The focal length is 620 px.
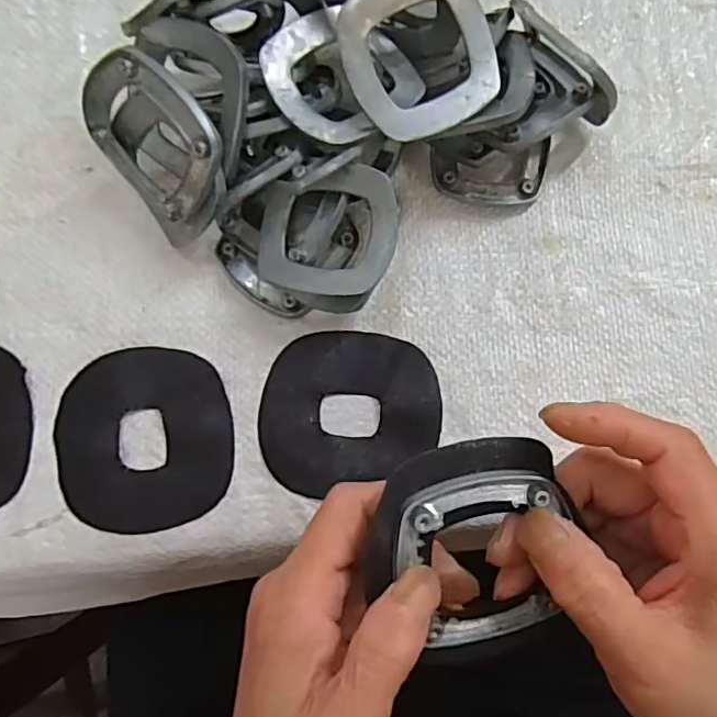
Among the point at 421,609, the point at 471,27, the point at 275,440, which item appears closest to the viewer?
the point at 421,609

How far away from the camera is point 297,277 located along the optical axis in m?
0.278

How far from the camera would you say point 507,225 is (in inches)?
11.67

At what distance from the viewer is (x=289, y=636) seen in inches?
7.17

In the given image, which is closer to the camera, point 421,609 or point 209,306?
point 421,609

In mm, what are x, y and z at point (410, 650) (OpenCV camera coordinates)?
(16, 84, 172)

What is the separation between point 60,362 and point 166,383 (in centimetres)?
4.9

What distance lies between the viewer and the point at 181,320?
306 millimetres

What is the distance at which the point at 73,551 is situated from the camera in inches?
11.46

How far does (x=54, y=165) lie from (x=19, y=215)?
1.16 inches

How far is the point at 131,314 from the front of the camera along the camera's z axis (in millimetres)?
308

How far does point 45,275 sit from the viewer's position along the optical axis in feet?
1.037

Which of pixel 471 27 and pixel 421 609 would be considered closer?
pixel 421 609

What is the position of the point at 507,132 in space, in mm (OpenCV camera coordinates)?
(67, -98, 266)

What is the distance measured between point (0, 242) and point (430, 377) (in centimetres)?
21.1

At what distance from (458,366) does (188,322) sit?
0.128 meters

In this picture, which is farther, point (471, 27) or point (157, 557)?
point (157, 557)

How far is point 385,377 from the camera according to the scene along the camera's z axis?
288 mm

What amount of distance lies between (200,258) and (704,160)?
0.252 metres

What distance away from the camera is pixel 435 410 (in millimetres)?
283

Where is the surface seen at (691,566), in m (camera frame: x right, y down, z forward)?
(0.098, 0.061, 0.165)

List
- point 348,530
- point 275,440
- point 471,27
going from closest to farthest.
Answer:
point 348,530
point 471,27
point 275,440

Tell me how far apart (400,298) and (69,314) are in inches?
6.06
